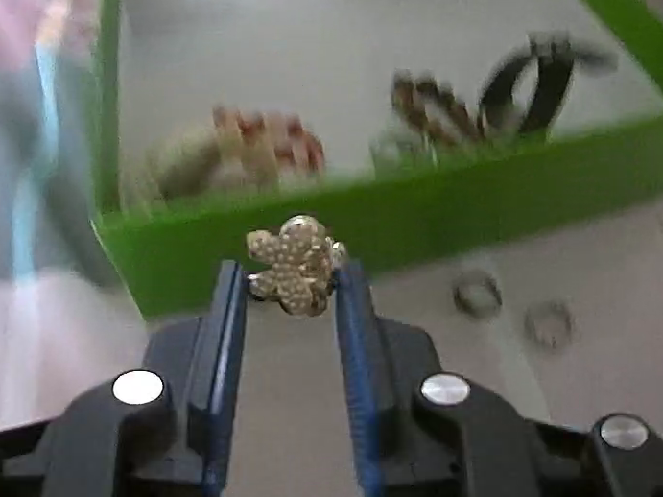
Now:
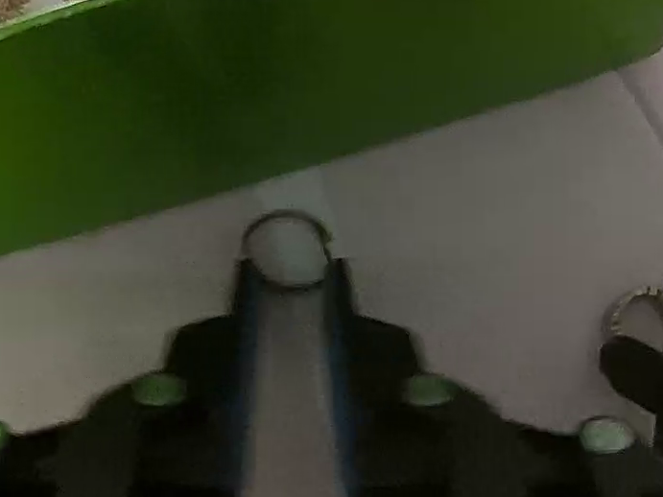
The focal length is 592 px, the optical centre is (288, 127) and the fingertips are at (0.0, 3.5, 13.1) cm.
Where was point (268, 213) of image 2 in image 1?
[465, 273]
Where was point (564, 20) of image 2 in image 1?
[619, 174]
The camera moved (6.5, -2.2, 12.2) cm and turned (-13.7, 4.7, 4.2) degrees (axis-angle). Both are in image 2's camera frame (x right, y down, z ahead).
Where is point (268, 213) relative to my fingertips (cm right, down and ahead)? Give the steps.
Same point in image 1: (465, 273)
Lens distortion: too large to triangulate
Estimated depth ≈ 14.0 cm
Right of the camera = (x − centre x) × depth / focal length = (268 − 288) × 14.0 / 592 = -0.5 cm
Down from the camera = (y − centre y) × depth / focal length = (213 − 127) × 14.0 / 592 = 2.0 cm
From the fingertips = (right, down, depth) − fingertips = (-0.5, 2.0, 14.0) − (0.0, 3.5, 13.1) = (-0.5, -1.5, 0.9) cm
Between the fingers? maybe
